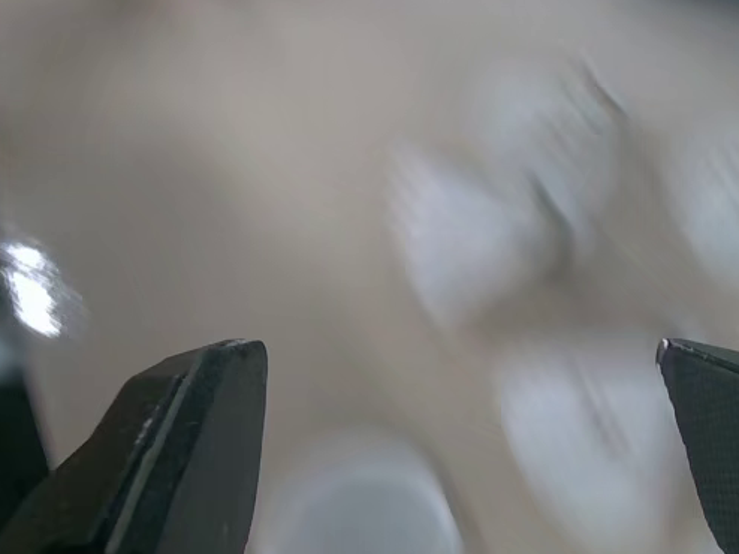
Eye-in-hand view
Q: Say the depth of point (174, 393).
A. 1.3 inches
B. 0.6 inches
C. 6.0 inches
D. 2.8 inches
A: D.
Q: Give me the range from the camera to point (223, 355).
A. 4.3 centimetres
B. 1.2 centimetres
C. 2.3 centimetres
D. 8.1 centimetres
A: D.
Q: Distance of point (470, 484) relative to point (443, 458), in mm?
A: 13 millimetres
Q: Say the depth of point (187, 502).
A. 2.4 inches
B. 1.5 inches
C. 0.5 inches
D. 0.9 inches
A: A.
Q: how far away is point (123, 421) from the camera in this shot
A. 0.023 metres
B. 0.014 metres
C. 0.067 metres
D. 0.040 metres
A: C.
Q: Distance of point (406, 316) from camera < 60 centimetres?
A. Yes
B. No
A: A.
